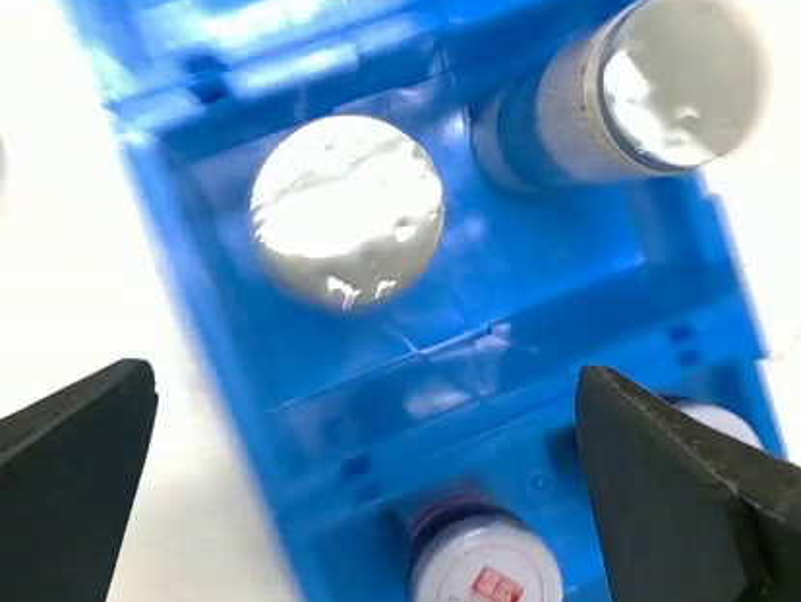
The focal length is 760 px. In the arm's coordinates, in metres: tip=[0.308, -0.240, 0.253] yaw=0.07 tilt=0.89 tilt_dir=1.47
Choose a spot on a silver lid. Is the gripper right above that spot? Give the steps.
Silver lid: at (349, 196)
Going straight down, the gripper lands at: (288, 325)
Offset right in the image ≈ 0.009 m
Offset up in the image ≈ 0.046 m
Image right, in the arm's axes = (cos(yaw), sin(yaw)) = (cos(0.07), sin(0.07)) = (0.998, 0.070)
Image up, in the arm's axes = (-sin(yaw), cos(yaw)) = (-0.070, 0.998)
Move = offset right × image right + offset up × image up = 0.009 × (0.998, 0.070) + 0.046 × (-0.070, 0.998) = (0.006, 0.047) m
Goal = tip + move = (0.308, -0.240) + (0.006, 0.047) = (0.314, -0.193) m
Length of the move = √(0.006² + 0.047²) = 0.047 m
Lined up (within 0.02 m)? 0.047 ≥ 0.02, so no
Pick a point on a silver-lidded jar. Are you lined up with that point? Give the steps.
Silver-lidded jar: at (654, 95)
Going straight down, the gripper lands at: (288, 325)
Offset right in the image ≈ 0.109 m
Offset up in the image ≈ 0.081 m
Image right, in the arm's axes = (cos(yaw), sin(yaw)) = (cos(0.07), sin(0.07)) = (0.998, 0.070)
Image up, in the arm's axes = (-sin(yaw), cos(yaw)) = (-0.070, 0.998)
Move = offset right × image right + offset up × image up = 0.109 × (0.998, 0.070) + 0.081 × (-0.070, 0.998) = (0.103, 0.088) m
Goal = tip + move = (0.308, -0.240) + (0.103, 0.088) = (0.411, -0.152) m
Length of the move = √(0.103² + 0.088²) = 0.135 m
Lined up (within 0.02 m)? 0.135 ≥ 0.02, so no
